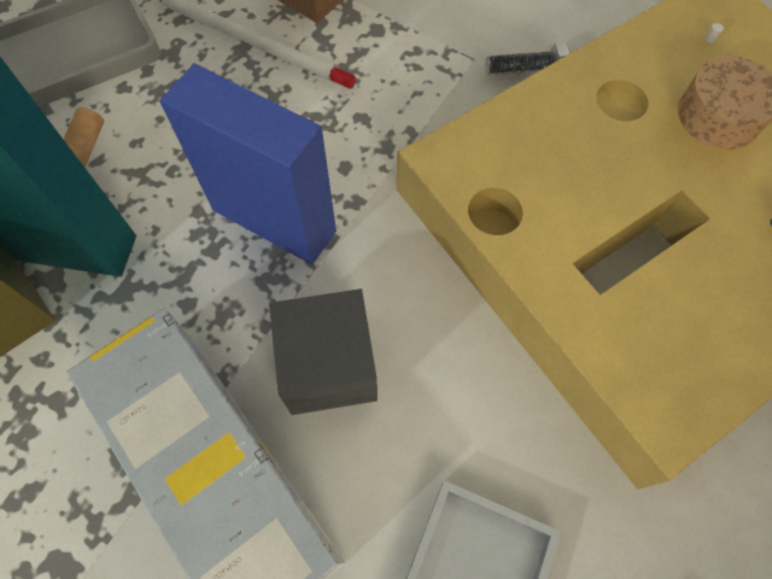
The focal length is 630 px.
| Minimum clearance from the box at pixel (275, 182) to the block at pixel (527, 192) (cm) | 3.8 cm |
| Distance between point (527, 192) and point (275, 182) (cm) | 11.2 cm |
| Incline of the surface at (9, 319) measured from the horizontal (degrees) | 90 degrees |
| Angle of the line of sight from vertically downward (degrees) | 23 degrees |
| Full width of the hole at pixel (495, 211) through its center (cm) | 2.4 cm |
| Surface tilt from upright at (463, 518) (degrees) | 90 degrees |
